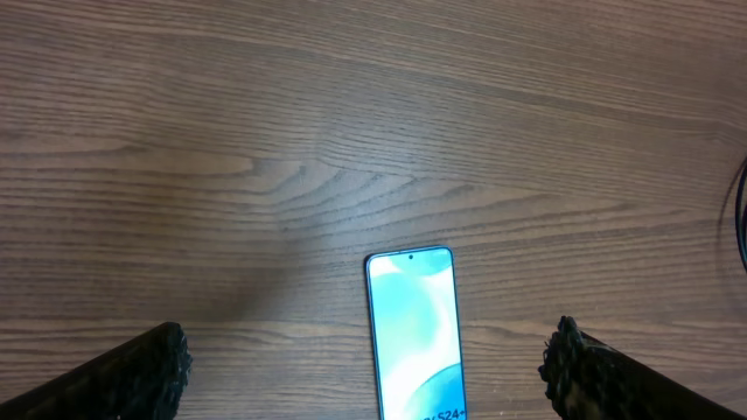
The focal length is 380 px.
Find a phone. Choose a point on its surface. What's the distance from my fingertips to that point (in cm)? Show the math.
Where the fingertips would meet: at (370, 344), depth ~ 9.5 cm
Phone: at (411, 275), depth ~ 30.9 cm
Ahead = object depth - fingertip depth = 30.9 - 9.5 = 21.4 cm
Right of the fingertips ~ 3.1 cm
Down from the fingertips ~ 2.0 cm
Distance = sqrt(ahead**2 + right**2 + down**2) = sqrt(21.4**2 + 3.1**2 + 2.0**2) = 21.7 cm
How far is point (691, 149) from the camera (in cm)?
40.6
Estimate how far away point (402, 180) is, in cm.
31.8
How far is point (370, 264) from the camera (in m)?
0.302
